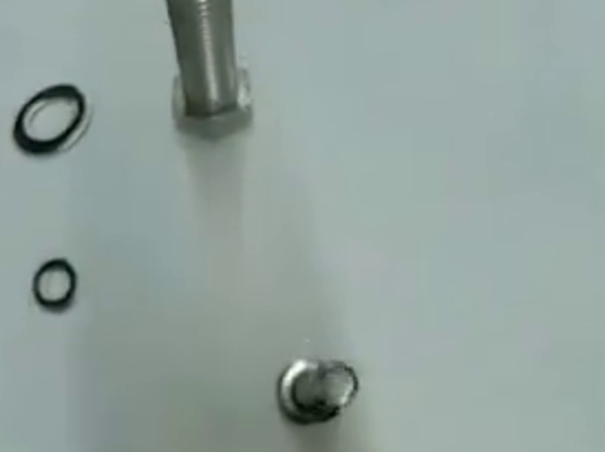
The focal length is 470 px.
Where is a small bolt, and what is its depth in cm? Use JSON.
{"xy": [316, 386], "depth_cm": 14.4}
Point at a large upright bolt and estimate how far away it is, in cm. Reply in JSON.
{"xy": [204, 40], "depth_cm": 12.5}
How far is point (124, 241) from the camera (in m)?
0.154
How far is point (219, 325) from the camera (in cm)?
14.8
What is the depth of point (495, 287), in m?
0.157
